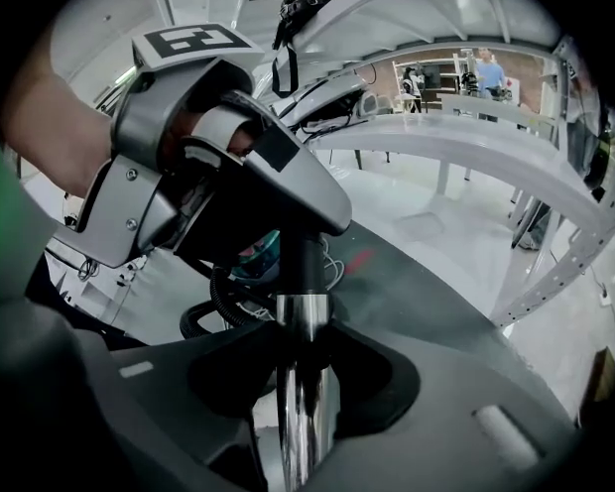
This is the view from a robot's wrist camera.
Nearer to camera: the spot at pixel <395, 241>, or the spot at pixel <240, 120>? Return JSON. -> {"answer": "spot at pixel <240, 120>"}
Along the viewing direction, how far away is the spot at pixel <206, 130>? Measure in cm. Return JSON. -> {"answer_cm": 6.4}
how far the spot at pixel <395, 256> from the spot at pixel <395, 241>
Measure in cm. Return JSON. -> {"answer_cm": 19.9}
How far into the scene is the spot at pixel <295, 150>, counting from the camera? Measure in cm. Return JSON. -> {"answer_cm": 8.5}
